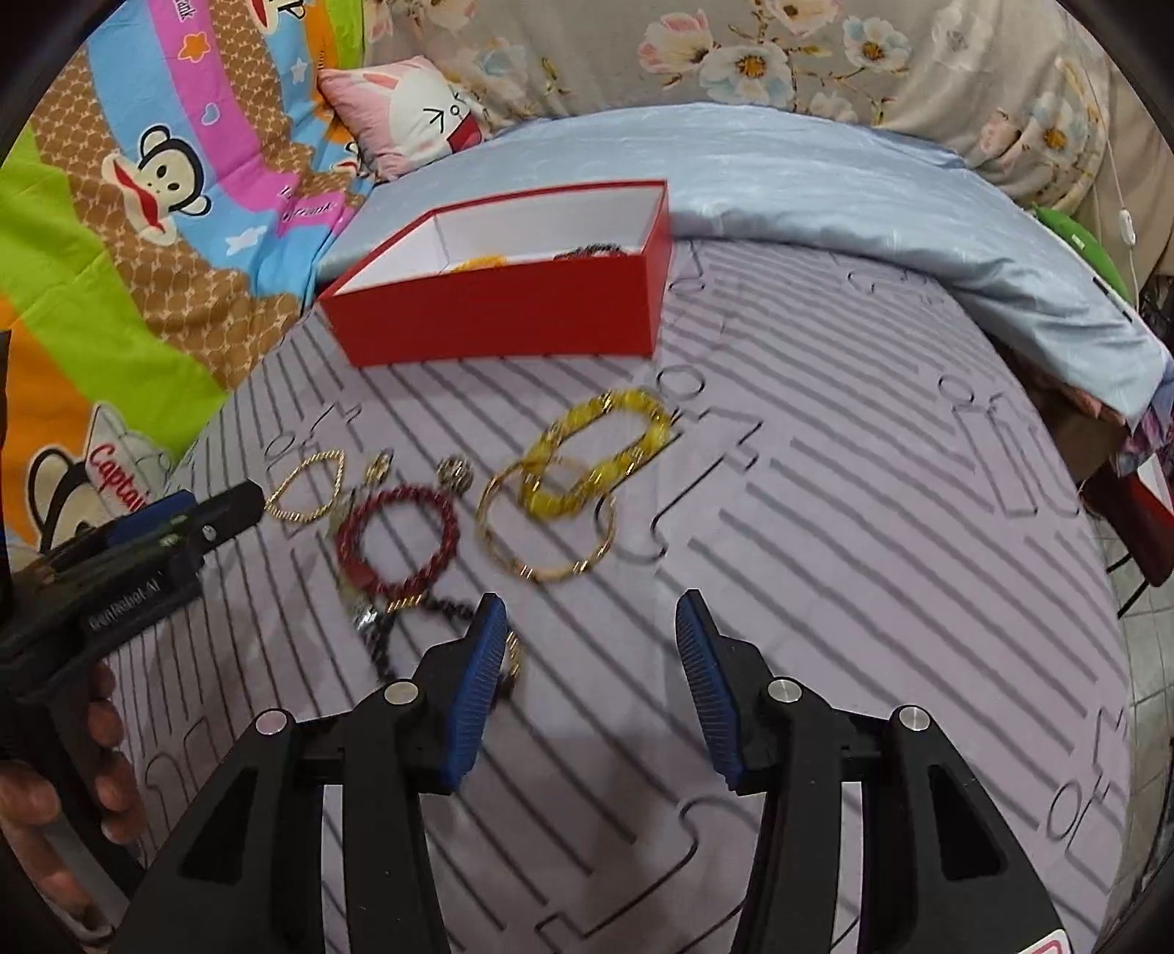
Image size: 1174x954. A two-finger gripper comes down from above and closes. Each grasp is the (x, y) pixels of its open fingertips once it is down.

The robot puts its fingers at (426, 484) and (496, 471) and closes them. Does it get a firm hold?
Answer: No

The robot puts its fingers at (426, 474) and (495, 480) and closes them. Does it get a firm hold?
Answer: No

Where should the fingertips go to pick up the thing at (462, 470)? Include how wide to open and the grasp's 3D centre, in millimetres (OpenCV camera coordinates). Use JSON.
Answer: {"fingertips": [[414, 505], [499, 447]], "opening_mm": 51, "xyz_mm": [-64, -9, 214]}

